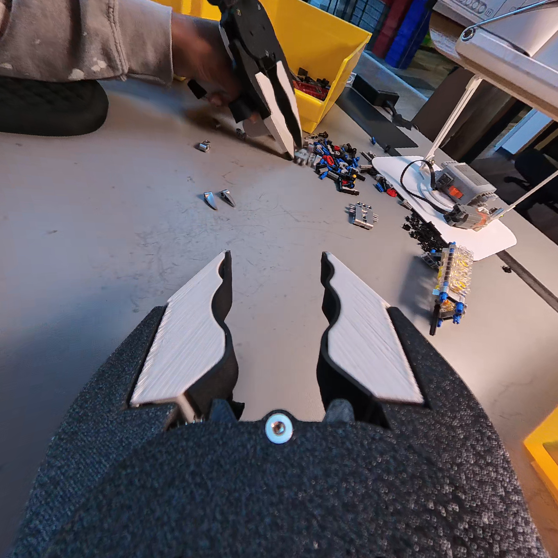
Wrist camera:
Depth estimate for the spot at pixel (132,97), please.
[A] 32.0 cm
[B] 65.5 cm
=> A
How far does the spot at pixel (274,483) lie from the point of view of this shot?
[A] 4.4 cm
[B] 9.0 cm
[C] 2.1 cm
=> A
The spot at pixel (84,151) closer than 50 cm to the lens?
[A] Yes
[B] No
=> A
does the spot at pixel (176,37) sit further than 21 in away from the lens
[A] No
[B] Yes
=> A
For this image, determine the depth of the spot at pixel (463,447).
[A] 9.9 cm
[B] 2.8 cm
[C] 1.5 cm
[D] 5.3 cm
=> D
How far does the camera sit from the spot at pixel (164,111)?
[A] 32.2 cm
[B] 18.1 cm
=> A
